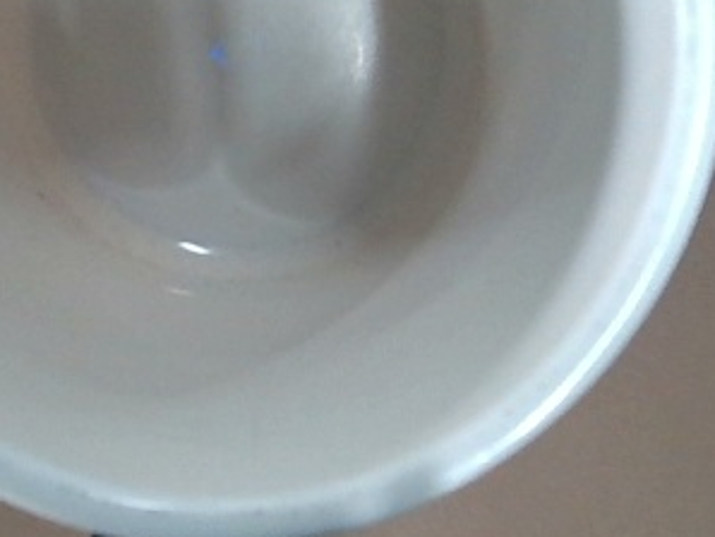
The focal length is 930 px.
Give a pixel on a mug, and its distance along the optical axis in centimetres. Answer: (221,56), 16 centimeters
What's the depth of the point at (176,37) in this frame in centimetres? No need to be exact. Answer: 16 centimeters.
